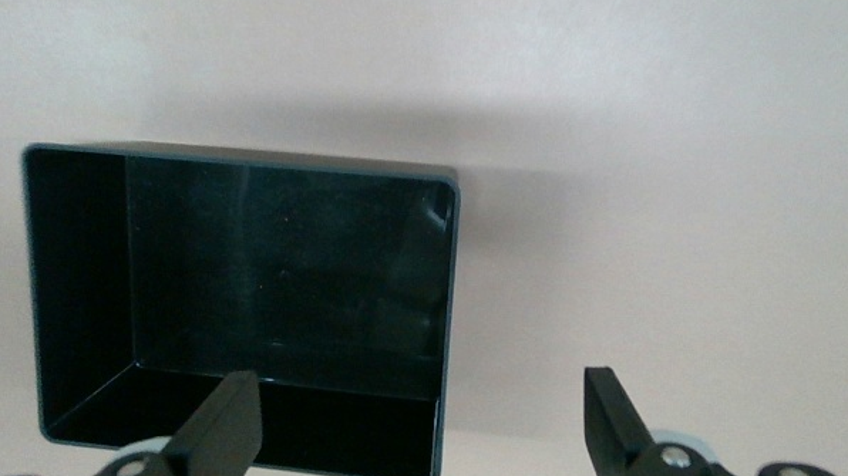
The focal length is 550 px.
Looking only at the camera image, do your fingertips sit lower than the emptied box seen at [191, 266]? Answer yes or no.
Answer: Yes.
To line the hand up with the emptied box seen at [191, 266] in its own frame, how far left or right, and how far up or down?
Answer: Left: 9.3 inches and down: 2.5 inches.
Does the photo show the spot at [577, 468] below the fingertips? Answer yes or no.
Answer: Yes.
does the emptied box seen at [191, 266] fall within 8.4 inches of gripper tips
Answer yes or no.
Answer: No.
